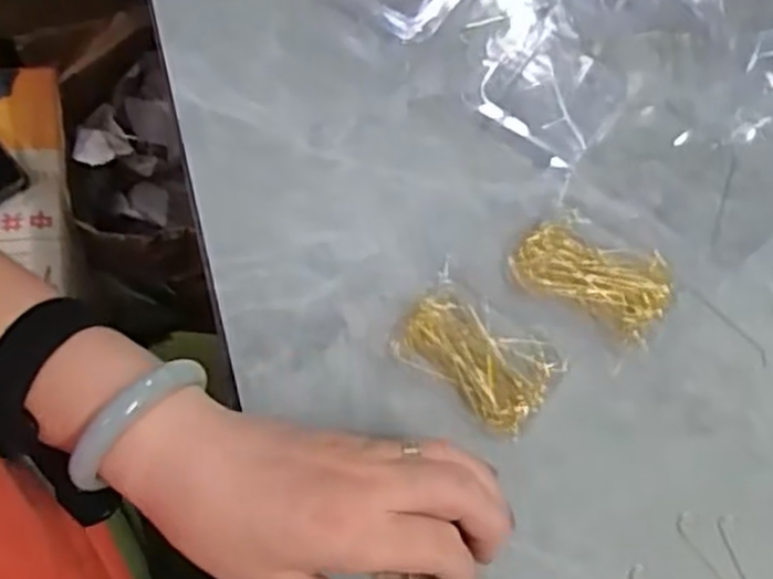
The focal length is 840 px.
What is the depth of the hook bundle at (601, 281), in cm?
38.4
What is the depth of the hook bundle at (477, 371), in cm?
37.6
